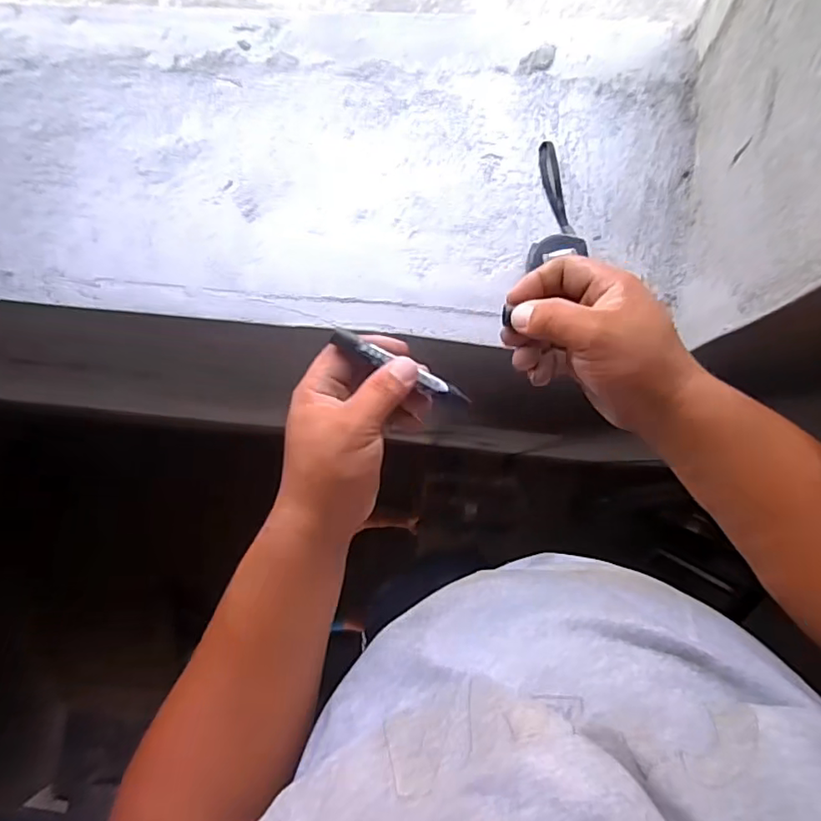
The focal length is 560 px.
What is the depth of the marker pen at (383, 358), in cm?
40.6
